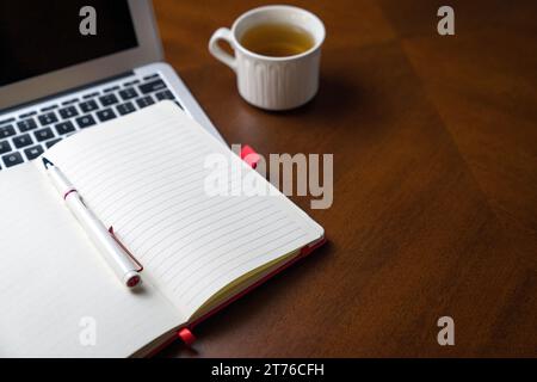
[INFO] the cup handle grasp width: 23 millimetres
[INFO] the white teacup width, estimated: 95 millimetres
[INFO] the cup handle located at x=220, y=50 to the pen located at x=96, y=229 dist: 214 millimetres
